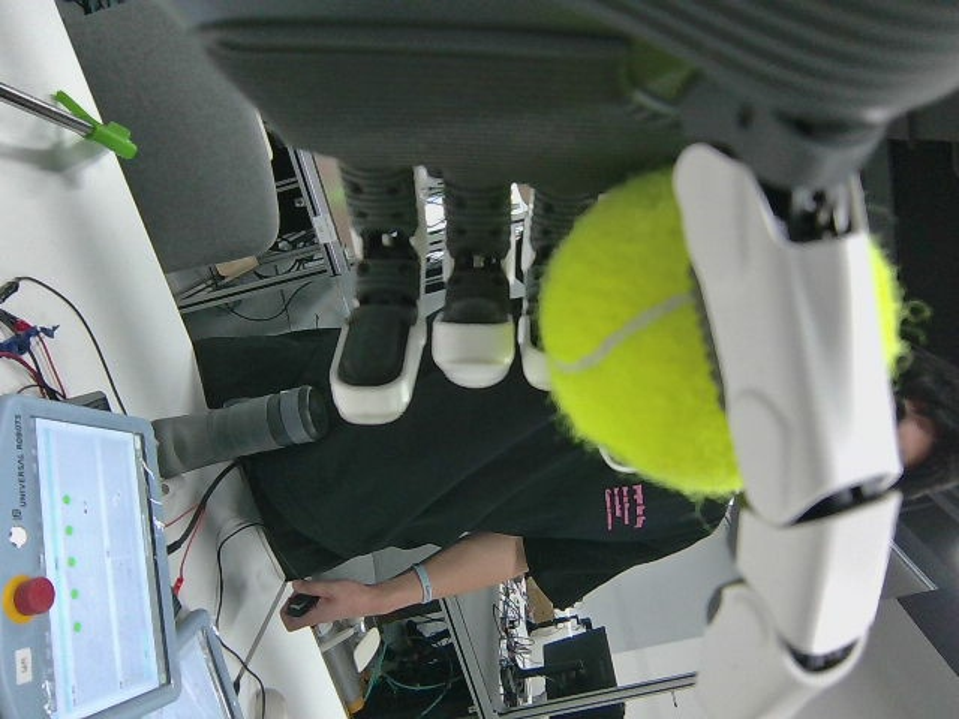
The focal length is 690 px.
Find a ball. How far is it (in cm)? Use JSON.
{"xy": [634, 375], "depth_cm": 10.8}
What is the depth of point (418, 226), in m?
0.176
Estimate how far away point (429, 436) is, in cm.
102.3
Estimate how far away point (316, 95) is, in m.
0.088
